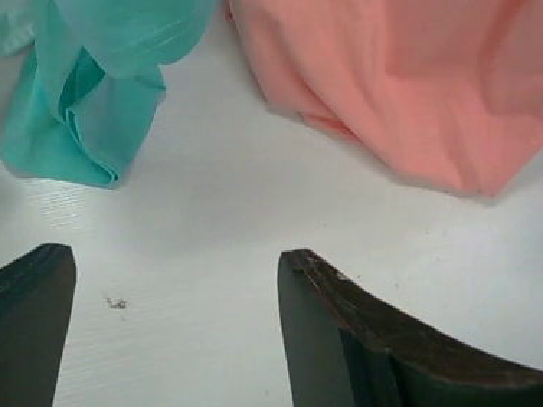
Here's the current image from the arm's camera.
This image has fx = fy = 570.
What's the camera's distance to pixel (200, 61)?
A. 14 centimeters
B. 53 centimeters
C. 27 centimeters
B. 53 centimeters
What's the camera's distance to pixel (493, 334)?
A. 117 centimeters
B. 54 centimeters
B. 54 centimeters
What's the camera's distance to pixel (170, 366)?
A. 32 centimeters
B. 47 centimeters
B. 47 centimeters
